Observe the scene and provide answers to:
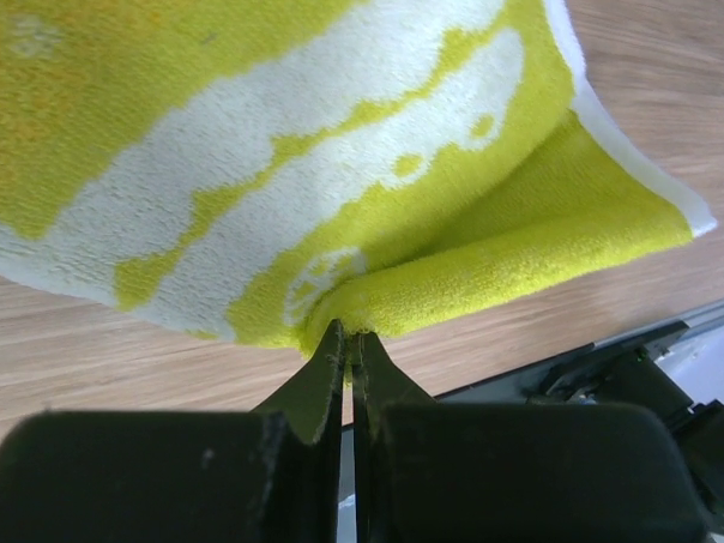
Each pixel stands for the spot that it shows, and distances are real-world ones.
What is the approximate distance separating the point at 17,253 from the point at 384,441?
98 millimetres

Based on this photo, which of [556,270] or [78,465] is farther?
[556,270]

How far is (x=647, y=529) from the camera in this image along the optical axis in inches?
1.15

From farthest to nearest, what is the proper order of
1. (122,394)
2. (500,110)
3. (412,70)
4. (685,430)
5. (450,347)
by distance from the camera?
(685,430)
(450,347)
(122,394)
(500,110)
(412,70)

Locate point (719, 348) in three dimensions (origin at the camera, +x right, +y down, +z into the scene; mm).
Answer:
(486, 104, 631)

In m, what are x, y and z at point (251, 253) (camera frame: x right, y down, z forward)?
(-0.033, -0.005, 0.140)

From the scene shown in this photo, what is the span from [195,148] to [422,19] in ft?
0.20

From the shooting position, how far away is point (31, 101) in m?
0.09

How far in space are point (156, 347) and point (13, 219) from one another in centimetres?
6.7

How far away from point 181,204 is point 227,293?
0.04 meters

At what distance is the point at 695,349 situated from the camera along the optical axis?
62.0 cm

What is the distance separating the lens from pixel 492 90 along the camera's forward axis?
0.434 ft

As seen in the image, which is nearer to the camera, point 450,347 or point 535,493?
point 535,493

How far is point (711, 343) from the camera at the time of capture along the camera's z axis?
628 mm

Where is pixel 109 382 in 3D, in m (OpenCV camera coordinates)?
(-0.083, 0.037, 0.153)

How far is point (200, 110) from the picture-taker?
0.343 feet

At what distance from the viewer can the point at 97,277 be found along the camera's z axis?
0.11m

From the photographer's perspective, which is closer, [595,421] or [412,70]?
[595,421]

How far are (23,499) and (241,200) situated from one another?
0.338ft

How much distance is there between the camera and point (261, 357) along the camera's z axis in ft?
0.60

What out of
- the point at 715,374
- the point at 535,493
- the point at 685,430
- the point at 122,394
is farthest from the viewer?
the point at 715,374

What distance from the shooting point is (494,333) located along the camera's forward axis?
0.900 feet

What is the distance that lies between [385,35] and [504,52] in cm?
3.8
